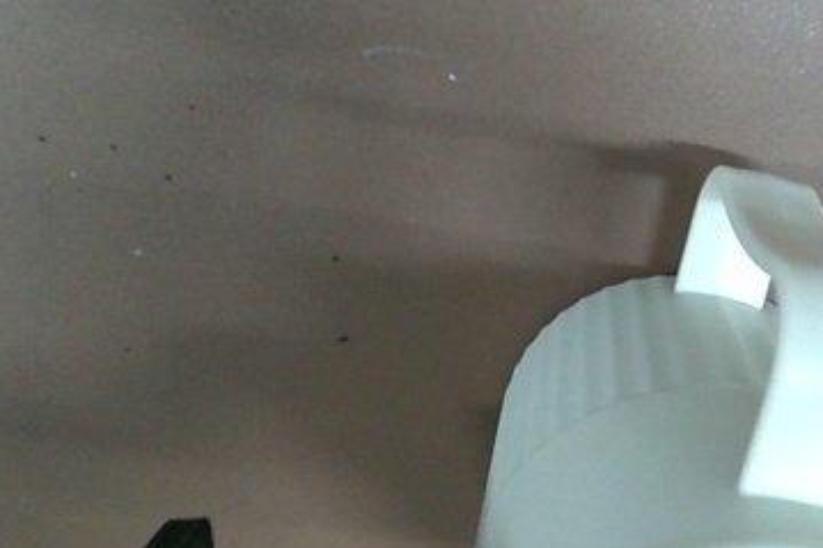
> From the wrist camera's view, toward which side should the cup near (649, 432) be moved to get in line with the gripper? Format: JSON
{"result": "left"}
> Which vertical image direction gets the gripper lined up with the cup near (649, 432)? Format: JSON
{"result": "up"}
